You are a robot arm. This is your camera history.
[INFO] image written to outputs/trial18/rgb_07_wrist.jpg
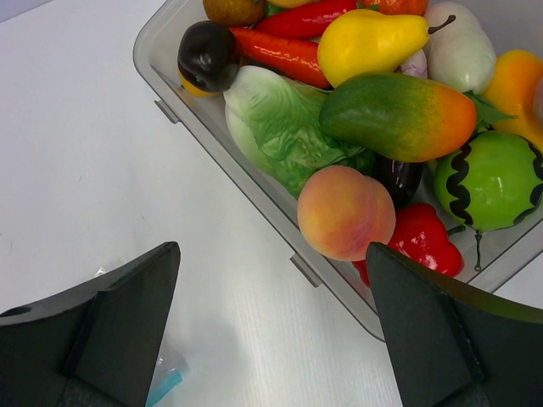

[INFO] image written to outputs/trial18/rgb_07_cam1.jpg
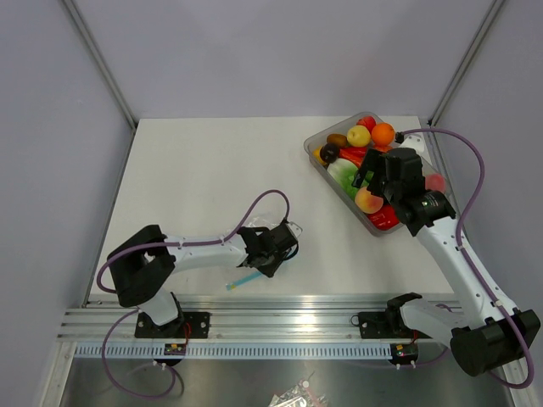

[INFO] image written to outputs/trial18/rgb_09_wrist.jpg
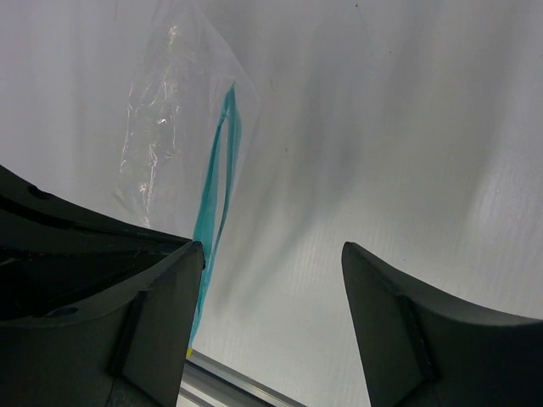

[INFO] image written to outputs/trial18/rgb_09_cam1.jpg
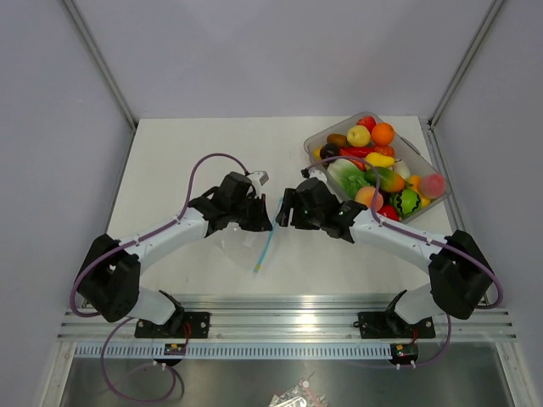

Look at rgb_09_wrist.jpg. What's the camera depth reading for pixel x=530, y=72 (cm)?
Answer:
18.2cm, roughly.
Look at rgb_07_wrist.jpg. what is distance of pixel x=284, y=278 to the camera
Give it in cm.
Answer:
Close to 38.1cm.
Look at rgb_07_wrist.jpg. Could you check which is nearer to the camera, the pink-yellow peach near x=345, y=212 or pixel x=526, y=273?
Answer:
Looks like the pink-yellow peach near x=345, y=212.
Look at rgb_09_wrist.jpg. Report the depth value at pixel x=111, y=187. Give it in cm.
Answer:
About 35.2cm from the camera.
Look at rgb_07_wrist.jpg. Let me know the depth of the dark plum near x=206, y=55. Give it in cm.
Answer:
31.6cm, roughly.
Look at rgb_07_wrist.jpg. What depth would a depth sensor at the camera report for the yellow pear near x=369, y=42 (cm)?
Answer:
The depth is 27.8cm.
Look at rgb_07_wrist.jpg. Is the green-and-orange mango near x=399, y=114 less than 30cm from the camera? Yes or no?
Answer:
yes
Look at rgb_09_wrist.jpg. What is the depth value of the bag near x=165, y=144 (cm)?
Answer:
I'd estimate 30.6cm.
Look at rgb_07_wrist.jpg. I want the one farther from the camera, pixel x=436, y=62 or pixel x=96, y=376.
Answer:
The farther one is pixel x=436, y=62.
